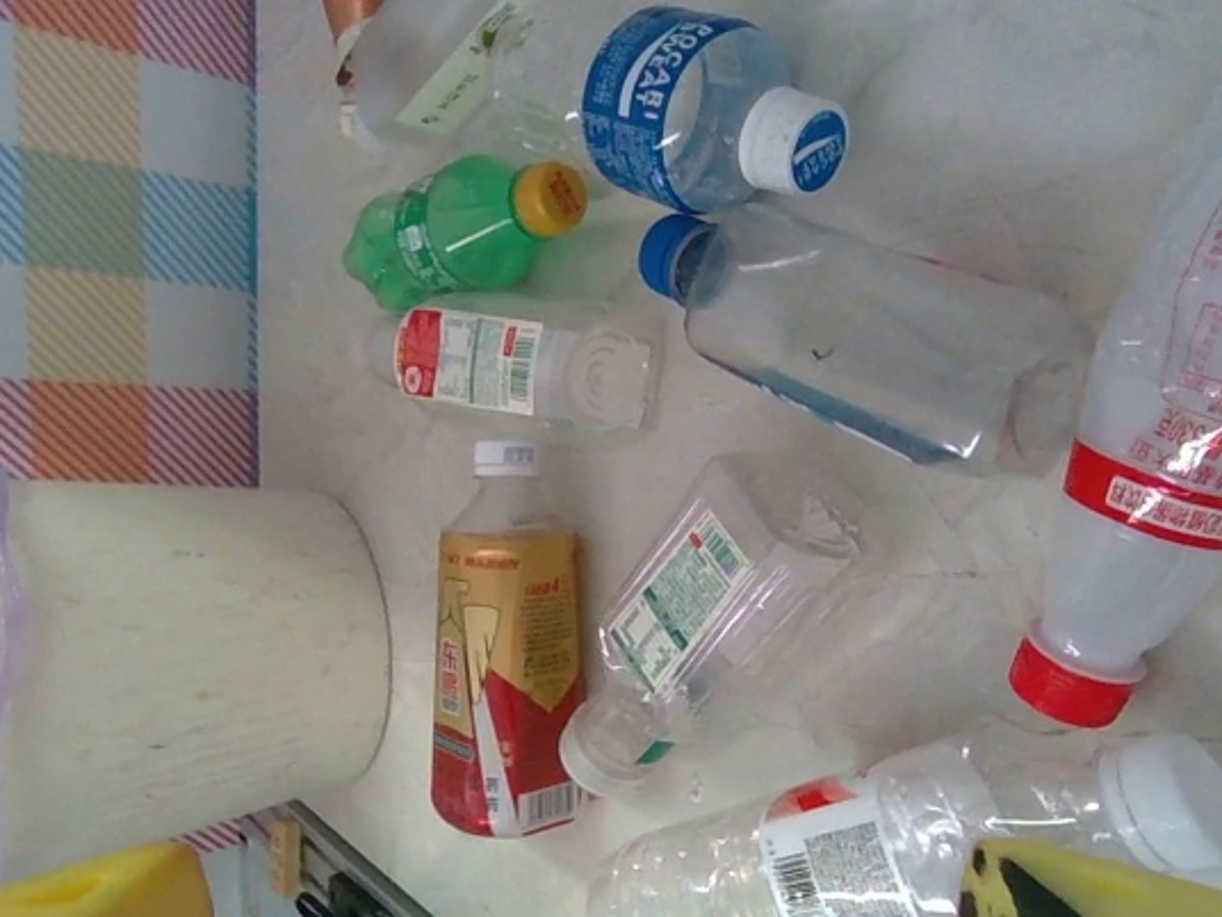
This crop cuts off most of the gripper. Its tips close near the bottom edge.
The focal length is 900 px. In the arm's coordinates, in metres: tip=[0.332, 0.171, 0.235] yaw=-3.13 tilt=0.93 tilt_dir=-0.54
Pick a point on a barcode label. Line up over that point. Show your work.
Barcode label: at (546, 808)
Going straight down, the gripper lands at: (1208, 658)
Offset right in the image ≈ -0.250 m
Offset up in the image ≈ -0.091 m
Image right, in the arm's axes = (cos(yaw), sin(yaw)) = (cos(-3.13), sin(-3.13)) = (-1.000, -0.012)
Image up, in the arm's axes = (-sin(yaw), cos(yaw)) = (0.012, -1.000)
Move = offset right · image right + offset up · image up = -0.250 · (-1.000, -0.012) + (-0.091) · (0.012, -1.000) = (0.249, 0.094) m
Goal = tip + move = (0.332, 0.171) + (0.249, 0.094) = (0.581, 0.265) m
Distance to move = √(0.249² + 0.094²) = 0.266 m
Lined up before the move (within 0.02 m)? 0.266 ≥ 0.02, so no
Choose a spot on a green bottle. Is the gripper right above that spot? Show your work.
Green bottle: at (466, 229)
Going straight down, the gripper lands at: (1208, 658)
Offset right in the image ≈ -0.273 m
Offset up in the image ≈ 0.175 m
Image right, in the arm's axes = (cos(yaw), sin(yaw)) = (cos(-3.13), sin(-3.13)) = (-1.000, -0.012)
Image up, in the arm's axes = (-sin(yaw), cos(yaw)) = (0.012, -1.000)
Move = offset right · image right + offset up · image up = -0.273 · (-1.000, -0.012) + 0.175 · (0.012, -1.000) = (0.275, -0.172) m
Goal = tip + move = (0.332, 0.171) + (0.275, -0.172) = (0.607, -0.001) m
Distance to move = √(0.275² + (-0.172)²) = 0.324 m
Lined up (within 0.02 m)? 0.324 ≥ 0.02, so no
